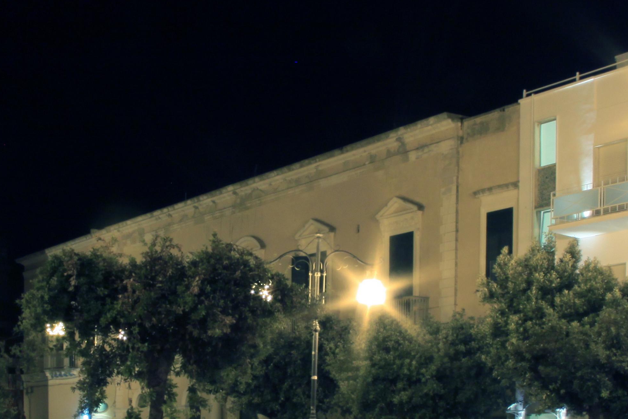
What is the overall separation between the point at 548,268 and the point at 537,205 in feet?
28.6

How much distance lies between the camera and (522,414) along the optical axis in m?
32.9

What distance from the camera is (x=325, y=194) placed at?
46576 millimetres

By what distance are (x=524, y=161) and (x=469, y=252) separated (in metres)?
4.02

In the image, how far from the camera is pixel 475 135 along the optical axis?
38.8 meters

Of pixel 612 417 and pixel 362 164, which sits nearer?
pixel 612 417

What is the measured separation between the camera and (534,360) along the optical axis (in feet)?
77.3

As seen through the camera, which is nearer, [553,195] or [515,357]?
[515,357]

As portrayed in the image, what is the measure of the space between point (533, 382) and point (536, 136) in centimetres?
1298

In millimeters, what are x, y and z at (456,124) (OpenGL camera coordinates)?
(4941, 2932, -39317)

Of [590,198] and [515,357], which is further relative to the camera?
[590,198]

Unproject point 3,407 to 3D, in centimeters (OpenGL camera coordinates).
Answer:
(-1351, -861, -4793)

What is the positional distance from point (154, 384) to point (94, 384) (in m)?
2.64

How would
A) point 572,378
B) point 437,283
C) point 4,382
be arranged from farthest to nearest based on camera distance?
1. point 4,382
2. point 437,283
3. point 572,378

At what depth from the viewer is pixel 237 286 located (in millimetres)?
24143

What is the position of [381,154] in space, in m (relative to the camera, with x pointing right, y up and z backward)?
(2.59, 2.09, -43.21)

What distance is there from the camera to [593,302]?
26.1 meters

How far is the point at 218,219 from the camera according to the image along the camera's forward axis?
177 ft

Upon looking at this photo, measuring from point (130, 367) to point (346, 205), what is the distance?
20210 mm

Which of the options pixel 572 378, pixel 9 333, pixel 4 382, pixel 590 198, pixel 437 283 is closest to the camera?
pixel 572 378

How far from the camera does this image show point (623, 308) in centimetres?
2398

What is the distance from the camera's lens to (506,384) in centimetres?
3153

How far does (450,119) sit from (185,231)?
21.1 meters
